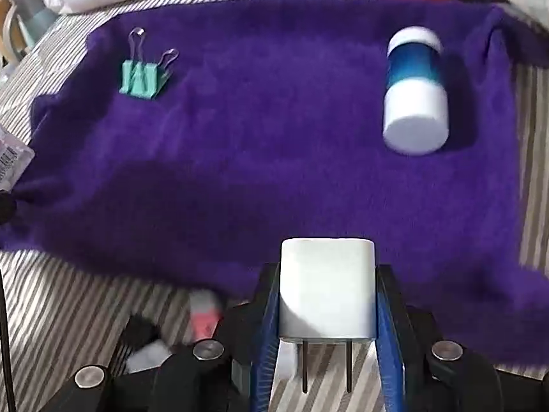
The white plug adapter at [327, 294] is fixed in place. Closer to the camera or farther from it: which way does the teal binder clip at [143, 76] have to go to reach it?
closer
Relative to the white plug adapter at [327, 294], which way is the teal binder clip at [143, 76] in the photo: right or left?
left
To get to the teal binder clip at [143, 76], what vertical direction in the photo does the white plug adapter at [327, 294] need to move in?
up
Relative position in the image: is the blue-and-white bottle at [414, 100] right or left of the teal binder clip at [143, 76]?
right
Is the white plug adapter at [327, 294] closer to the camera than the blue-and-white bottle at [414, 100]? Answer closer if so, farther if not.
closer
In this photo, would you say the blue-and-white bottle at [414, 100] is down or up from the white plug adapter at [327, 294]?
up
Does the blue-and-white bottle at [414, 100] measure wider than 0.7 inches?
yep
